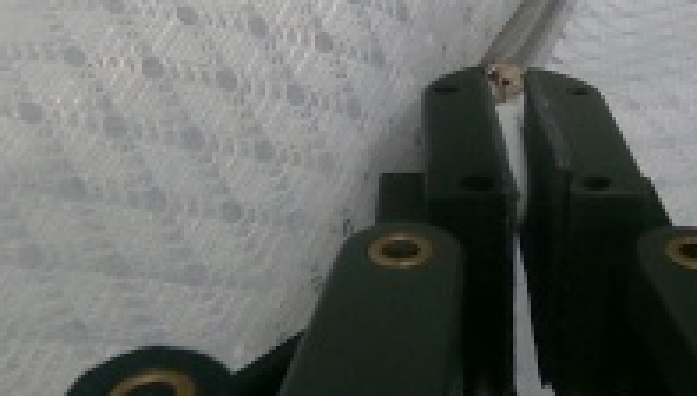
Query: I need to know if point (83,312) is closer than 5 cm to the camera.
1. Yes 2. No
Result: 2
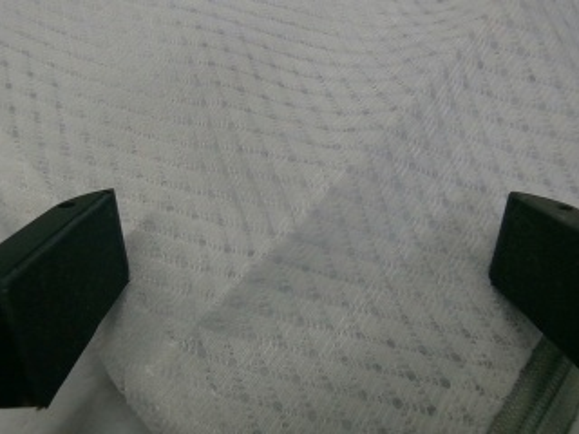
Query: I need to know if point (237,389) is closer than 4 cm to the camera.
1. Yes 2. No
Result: 2
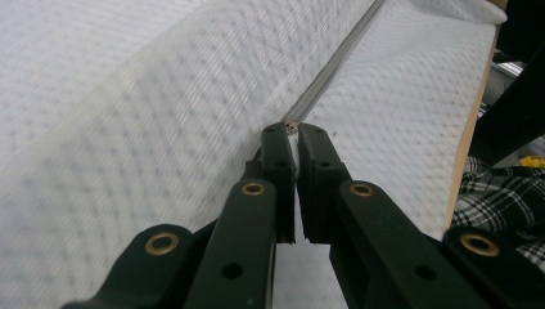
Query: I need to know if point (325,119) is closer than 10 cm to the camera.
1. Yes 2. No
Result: 2
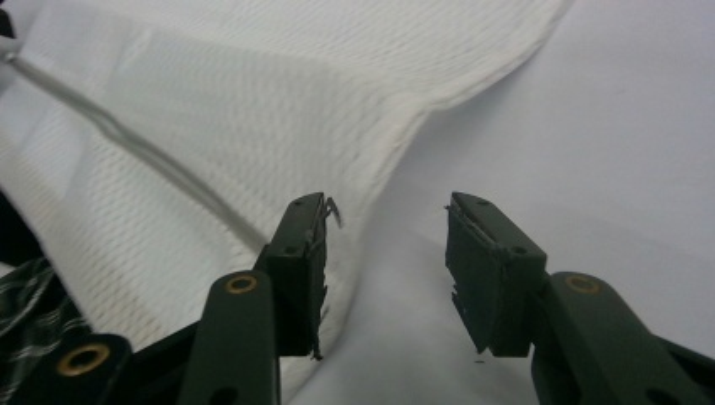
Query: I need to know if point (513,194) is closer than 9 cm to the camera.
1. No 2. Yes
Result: 1
